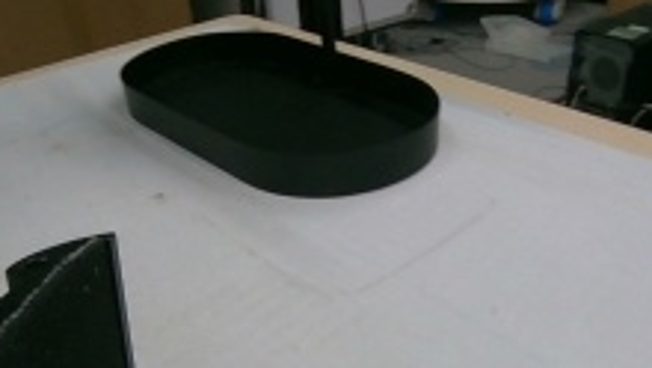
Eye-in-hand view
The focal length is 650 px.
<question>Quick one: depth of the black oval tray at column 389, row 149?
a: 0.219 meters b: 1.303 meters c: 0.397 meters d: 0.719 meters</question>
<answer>c</answer>
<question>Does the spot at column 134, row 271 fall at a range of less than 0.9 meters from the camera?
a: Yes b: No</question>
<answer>a</answer>
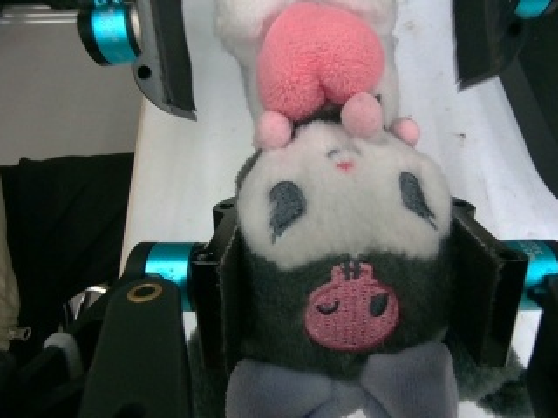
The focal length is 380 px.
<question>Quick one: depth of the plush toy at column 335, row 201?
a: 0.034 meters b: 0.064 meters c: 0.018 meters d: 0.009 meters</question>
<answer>b</answer>
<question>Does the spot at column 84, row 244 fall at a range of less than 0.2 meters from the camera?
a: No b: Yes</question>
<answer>a</answer>
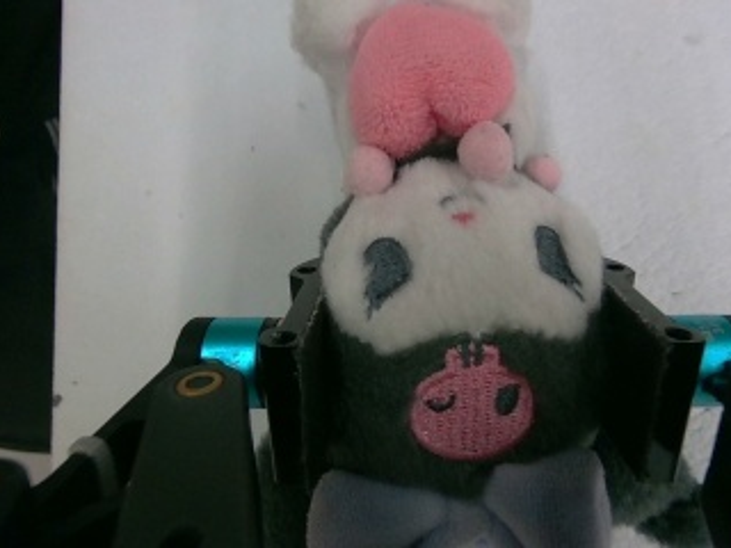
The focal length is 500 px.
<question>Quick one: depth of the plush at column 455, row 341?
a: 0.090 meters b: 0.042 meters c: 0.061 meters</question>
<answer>c</answer>
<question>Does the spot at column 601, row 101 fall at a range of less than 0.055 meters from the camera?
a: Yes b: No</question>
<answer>b</answer>
